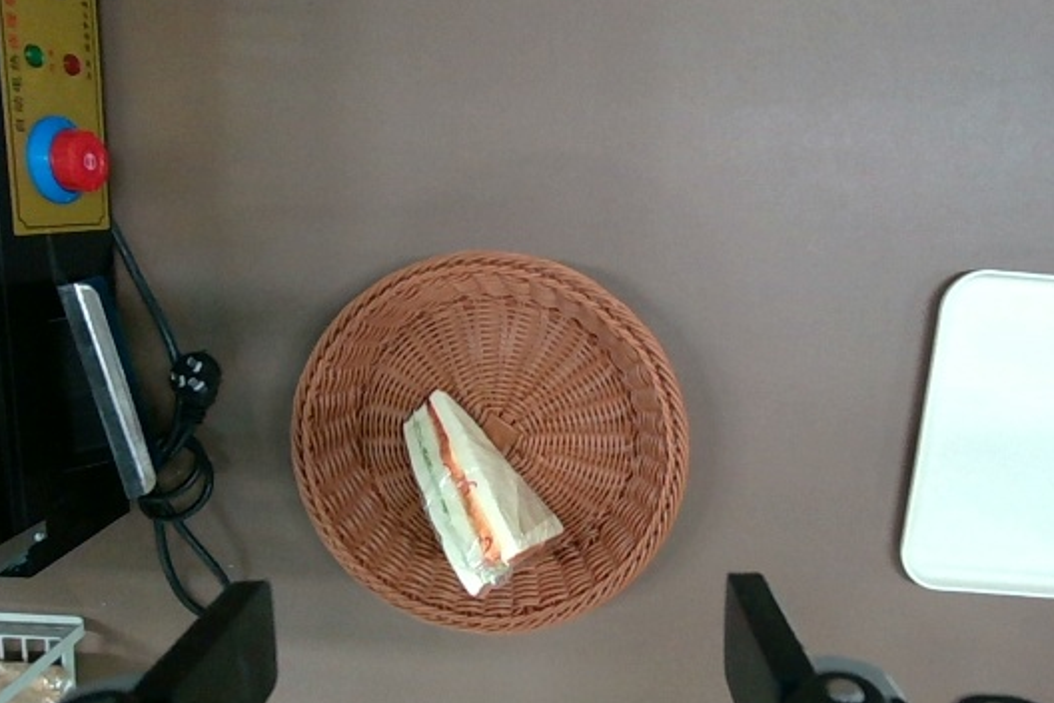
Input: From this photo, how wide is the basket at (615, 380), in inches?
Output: 11.6 inches
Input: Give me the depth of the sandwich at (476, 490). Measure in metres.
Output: 0.540 metres
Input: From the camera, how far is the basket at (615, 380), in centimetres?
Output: 60.6 centimetres
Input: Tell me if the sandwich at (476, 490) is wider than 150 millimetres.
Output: no
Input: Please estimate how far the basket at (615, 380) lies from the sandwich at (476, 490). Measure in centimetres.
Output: 13.9 centimetres
